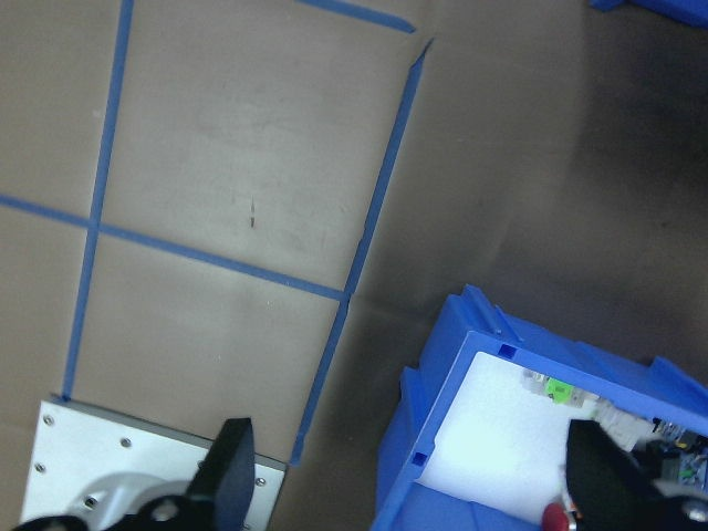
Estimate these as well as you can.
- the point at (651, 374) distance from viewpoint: 17.5 inches
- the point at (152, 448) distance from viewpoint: 20.3 inches
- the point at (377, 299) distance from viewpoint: 18.5 inches
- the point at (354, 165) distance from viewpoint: 17.4 inches
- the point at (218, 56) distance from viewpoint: 16.7 inches
